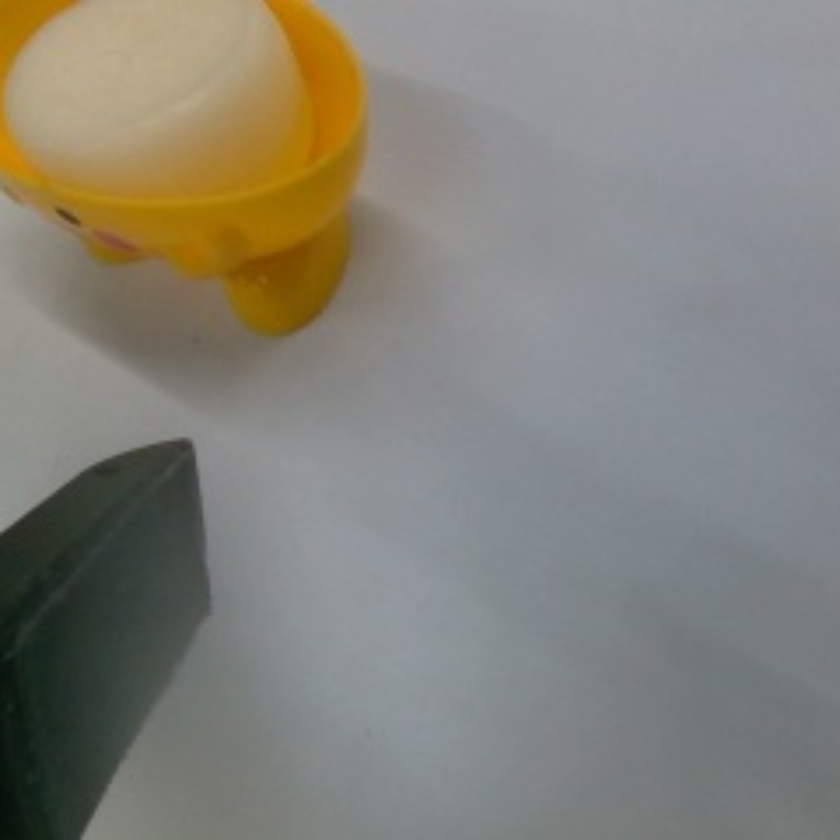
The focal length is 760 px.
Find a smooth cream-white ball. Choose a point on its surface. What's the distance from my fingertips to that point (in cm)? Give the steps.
Where the fingertips would meet: pixel (545, 463), depth ≈ 11.2 cm
Smooth cream-white ball: pixel (155, 96), depth ≈ 15.8 cm
Ahead = object depth - fingertip depth = 15.8 - 11.2 = 4.6 cm
Right of the fingertips ≈ -7.8 cm
Down from the fingertips ≈ -7.4 cm
Total distance = √(ahead² + right² + down²) = √(4.6² + (-7.8)² + (-7.4)²) = 11.7 cm
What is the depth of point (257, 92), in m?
0.162
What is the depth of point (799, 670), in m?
0.146
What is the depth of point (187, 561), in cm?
8.9
